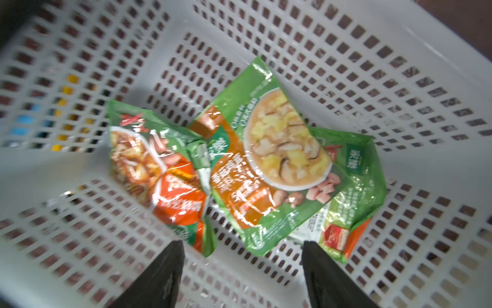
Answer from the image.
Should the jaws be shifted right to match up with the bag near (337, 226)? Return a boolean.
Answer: True
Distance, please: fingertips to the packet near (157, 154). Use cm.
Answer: 13.1
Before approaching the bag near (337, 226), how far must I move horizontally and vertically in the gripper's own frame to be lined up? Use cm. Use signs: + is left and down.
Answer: -10.4, 6.6
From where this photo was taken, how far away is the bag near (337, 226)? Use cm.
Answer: 19.0
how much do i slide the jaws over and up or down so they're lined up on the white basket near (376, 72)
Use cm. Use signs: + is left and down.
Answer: -9.5, -8.0
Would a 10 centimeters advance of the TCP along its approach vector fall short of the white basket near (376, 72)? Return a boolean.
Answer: False
